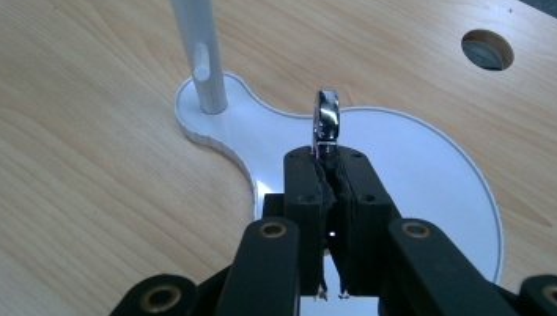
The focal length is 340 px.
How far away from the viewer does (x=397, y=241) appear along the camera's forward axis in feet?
0.223

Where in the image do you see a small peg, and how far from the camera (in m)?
[202, 69], 0.205 m

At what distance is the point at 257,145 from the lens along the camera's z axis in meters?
0.246

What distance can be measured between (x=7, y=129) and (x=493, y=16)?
0.433 metres

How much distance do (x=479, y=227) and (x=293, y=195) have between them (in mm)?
200

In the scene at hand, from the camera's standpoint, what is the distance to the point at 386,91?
0.933 feet

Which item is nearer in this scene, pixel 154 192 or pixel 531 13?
pixel 154 192

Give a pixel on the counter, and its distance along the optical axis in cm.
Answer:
(486,49), 32.0 cm

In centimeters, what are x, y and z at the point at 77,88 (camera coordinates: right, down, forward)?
(-15.7, -5.4, 27.3)

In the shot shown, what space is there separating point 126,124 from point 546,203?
0.324m

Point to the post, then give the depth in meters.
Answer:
(192,38), 0.185 meters

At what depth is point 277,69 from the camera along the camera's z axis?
289 millimetres

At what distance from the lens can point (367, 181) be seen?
8.7 cm

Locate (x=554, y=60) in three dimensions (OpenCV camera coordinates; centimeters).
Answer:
(25.9, -9.2, 30.6)

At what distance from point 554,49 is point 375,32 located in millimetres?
175

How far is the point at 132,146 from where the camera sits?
0.255 meters

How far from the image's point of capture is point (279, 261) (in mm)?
63

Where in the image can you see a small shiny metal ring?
(326, 120)

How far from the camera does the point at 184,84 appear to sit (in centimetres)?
26.2

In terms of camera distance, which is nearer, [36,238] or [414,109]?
[36,238]

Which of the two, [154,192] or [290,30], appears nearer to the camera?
[154,192]
